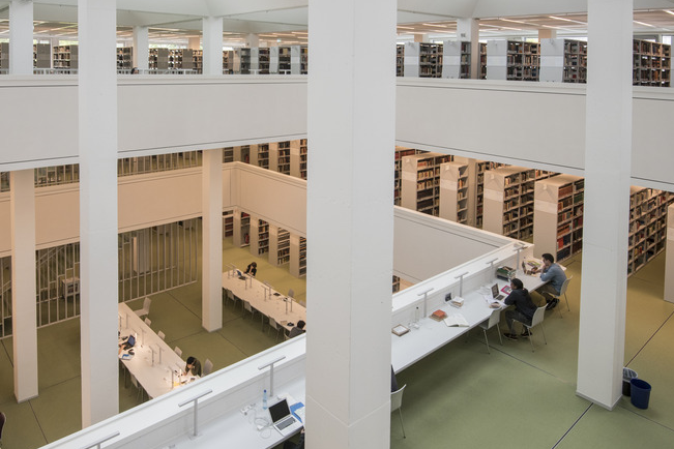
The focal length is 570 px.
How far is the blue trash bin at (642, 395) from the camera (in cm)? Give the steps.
Opposite edges: (640, 378), (640, 409)
Physical span ≈ 33.7 cm
Span in the image = 409 - 378 = 31 px
Depth = focal length · physical span / span in the image = 570 · 33.7 / 31 = 619.6 cm
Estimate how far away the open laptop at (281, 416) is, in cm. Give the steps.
Opposite edges: (274, 402), (288, 427)
Physical span ≈ 26.4 cm
Span in the image = √((288 - 274)² + (427 - 402)²) = 29 px
Depth = focal length · physical span / span in the image = 570 · 26.4 / 29 = 518.9 cm
